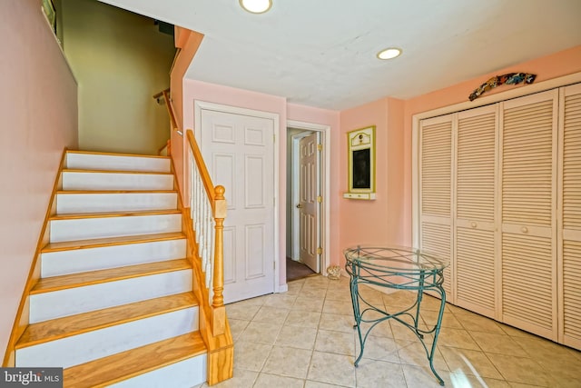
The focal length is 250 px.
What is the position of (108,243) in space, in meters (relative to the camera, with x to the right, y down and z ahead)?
(-1.36, 0.37, 1.86)

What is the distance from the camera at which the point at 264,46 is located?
5.92 feet

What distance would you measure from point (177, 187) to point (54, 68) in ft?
4.52

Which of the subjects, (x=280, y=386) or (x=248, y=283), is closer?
(x=280, y=386)

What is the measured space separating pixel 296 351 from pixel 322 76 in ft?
7.61

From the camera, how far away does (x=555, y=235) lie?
1915mm

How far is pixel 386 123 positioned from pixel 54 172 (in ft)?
10.6

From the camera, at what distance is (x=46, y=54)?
1.86 m

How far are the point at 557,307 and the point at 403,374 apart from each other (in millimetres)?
1390

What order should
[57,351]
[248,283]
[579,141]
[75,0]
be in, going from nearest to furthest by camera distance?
[57,351], [579,141], [248,283], [75,0]

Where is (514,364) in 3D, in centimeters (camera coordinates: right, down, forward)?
(151, 115, 168)

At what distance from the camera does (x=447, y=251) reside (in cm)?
263

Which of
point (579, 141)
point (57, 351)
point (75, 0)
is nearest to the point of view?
point (57, 351)

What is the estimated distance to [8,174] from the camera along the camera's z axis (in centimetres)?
125

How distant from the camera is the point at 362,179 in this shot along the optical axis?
3135 millimetres

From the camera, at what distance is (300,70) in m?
2.18

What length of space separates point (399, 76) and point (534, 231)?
172 centimetres

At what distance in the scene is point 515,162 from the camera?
2.12 m

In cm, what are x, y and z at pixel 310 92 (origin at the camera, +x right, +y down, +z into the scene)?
(21, -111, 271)

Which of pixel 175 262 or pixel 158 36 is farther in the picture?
pixel 158 36

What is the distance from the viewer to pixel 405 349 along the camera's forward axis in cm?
184

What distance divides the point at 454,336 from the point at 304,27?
8.44 feet

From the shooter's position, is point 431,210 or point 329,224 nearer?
point 431,210
